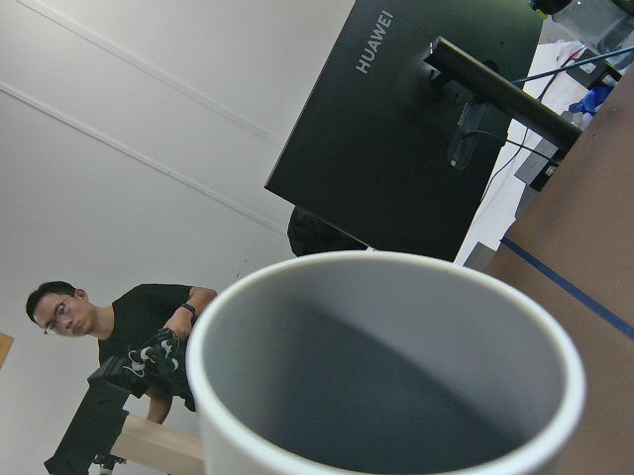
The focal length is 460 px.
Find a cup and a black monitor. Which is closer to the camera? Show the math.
Cup: at (351, 361), depth ≈ 14.9 cm
Black monitor: at (364, 162), depth ≈ 65.1 cm
Comparison: 14.9 < 65.1
Closer: cup
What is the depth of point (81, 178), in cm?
245.0
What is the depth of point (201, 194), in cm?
255.1
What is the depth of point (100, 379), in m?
1.384
